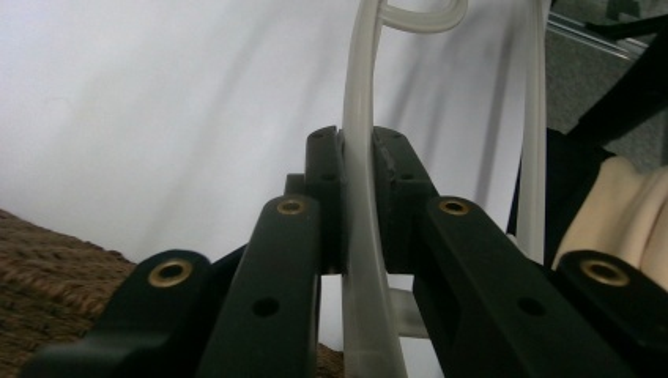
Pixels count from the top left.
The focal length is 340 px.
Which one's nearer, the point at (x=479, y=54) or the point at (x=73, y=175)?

The point at (x=73, y=175)

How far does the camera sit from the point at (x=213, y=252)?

9.8 inches

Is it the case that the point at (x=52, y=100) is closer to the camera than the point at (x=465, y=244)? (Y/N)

N

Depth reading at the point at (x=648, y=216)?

11.8 inches

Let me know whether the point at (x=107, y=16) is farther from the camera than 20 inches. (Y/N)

N

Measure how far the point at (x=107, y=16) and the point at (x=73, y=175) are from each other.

5.9 inches

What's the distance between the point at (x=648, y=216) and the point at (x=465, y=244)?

13.5 inches

